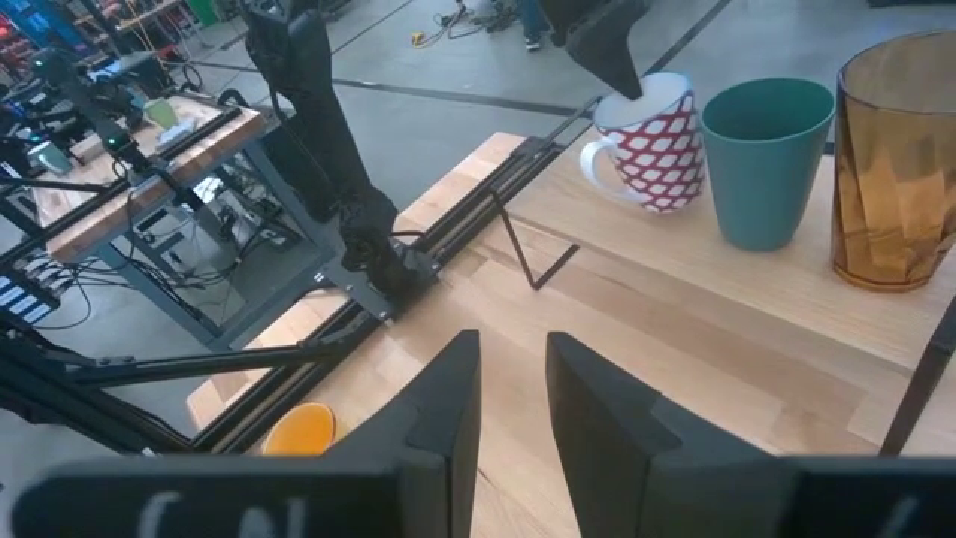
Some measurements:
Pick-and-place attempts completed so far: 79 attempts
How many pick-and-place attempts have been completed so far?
79 attempts

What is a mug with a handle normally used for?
It is normally used for drinking hot beverages such as coffee or tea.

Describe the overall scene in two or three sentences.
A robot workstation with a light wooden tabletop stands in a workshop with a grey floor. Several drinking vessels sit on a raised wooden shelf, and dark robot arms and grippers reach into the area. Another workbench with equipment and cables is visible in the background.

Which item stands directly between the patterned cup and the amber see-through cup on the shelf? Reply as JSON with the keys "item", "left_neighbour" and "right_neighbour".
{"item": "green cup", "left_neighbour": "patterned cup", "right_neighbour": "amber see-through cup"}

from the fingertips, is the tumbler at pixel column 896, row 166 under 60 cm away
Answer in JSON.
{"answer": true}

